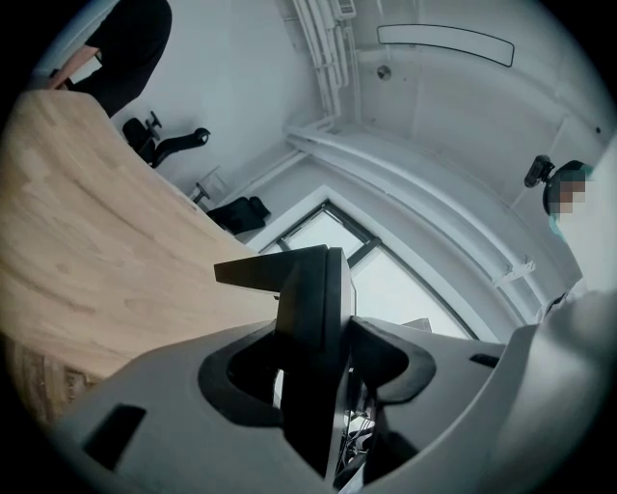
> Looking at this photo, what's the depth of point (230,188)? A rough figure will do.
2.1 meters
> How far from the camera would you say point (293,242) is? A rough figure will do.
2.0 meters
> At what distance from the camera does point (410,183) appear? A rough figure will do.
1.1 meters
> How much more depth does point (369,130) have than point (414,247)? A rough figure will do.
0.8 meters
